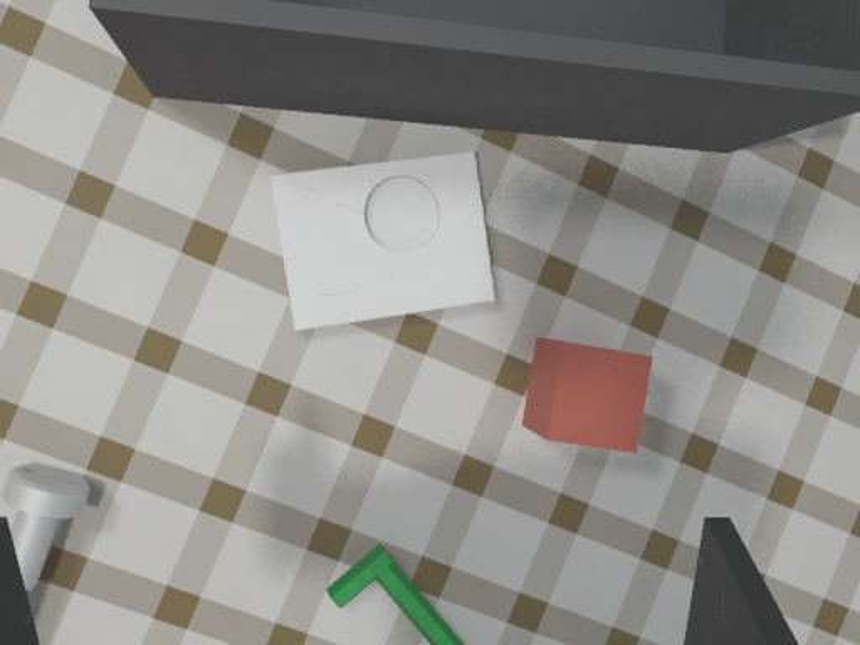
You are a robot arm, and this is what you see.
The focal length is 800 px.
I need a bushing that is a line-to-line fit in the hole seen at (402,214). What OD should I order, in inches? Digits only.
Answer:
1.0
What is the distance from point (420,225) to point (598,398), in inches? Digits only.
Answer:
3.1
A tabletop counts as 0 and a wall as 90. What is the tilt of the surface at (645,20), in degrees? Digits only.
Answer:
0
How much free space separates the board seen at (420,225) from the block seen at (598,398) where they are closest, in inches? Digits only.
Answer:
0.8
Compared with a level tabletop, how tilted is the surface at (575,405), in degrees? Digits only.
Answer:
0
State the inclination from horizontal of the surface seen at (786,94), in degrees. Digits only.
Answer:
89
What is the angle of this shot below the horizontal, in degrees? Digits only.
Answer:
80
